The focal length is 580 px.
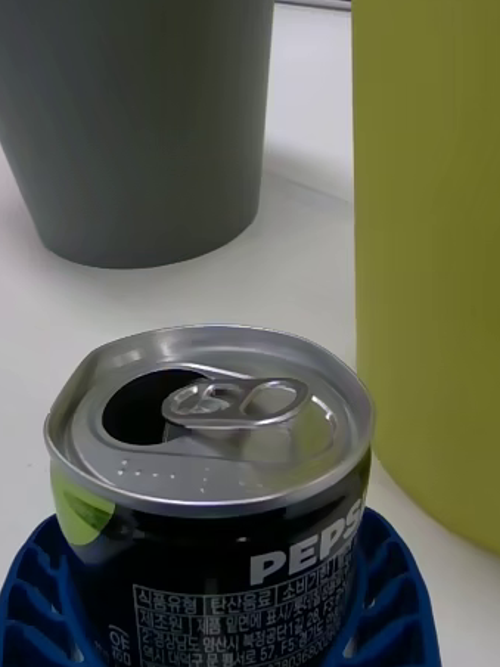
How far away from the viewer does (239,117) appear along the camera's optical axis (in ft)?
1.051

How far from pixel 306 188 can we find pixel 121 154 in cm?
16.1

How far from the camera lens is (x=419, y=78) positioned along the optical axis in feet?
0.434

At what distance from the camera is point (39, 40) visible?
25.4cm

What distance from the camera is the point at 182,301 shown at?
12.60 inches

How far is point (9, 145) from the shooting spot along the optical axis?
31.5 centimetres

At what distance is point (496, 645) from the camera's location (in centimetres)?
18.3

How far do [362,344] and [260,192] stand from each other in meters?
0.220

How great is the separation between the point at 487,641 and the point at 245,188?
0.264 m

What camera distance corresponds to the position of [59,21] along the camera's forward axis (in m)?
0.246

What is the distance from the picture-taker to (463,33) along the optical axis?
0.117 meters

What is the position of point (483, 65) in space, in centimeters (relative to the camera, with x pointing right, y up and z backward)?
(4.6, 5.3, -11.7)

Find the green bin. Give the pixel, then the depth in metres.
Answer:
[460,185], 0.136 metres

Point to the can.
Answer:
(211,540)

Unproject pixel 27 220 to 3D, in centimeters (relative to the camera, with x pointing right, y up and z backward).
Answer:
(-15.6, 7.9, -39.6)

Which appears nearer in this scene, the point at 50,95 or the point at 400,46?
the point at 400,46

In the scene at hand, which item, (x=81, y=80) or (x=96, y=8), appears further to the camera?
(x=81, y=80)

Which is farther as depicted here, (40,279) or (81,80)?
(40,279)

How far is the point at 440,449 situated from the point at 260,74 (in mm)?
231
